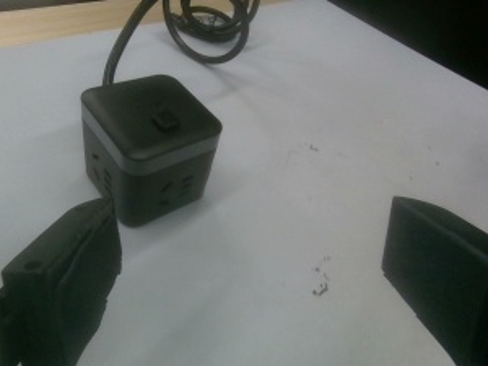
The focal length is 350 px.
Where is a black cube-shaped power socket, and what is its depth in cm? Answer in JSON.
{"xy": [152, 129], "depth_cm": 17.6}
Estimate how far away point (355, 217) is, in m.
0.25
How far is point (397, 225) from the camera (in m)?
0.09
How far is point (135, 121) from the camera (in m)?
0.18
